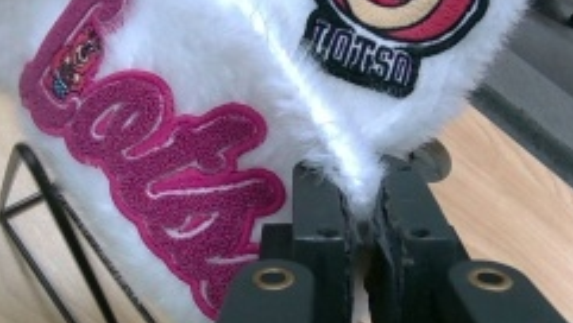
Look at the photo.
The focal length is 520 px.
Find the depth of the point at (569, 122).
52.5 in.
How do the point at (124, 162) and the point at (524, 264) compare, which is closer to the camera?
The point at (124, 162).
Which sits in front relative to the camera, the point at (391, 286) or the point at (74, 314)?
The point at (391, 286).
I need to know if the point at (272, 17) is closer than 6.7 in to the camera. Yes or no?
Yes.
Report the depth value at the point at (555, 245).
14.6 in.
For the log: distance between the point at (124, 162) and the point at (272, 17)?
1.9 in.
